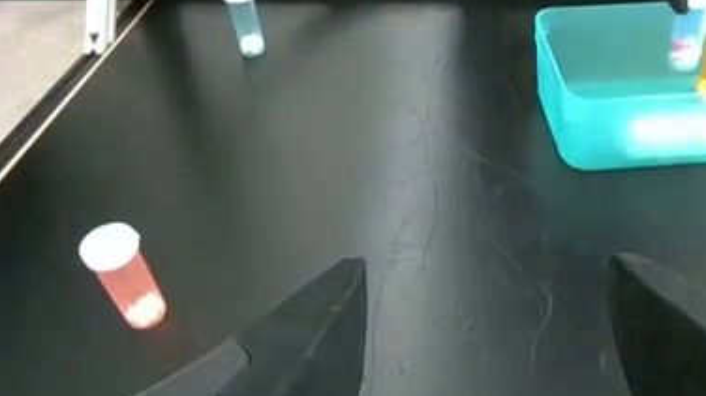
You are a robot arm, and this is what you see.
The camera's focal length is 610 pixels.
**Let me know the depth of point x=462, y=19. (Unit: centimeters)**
Close to 59.0 cm.

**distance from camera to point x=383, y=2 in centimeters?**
Looks like 63.2 cm.

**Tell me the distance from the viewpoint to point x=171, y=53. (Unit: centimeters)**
I'd estimate 59.7 cm.

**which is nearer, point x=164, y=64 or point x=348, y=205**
Point x=348, y=205 is in front.

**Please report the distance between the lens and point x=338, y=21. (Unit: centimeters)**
61.0 cm, roughly.

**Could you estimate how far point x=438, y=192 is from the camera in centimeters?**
Roughly 41.8 cm from the viewpoint.

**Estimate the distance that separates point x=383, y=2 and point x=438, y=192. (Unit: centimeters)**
Just about 29.3 cm.

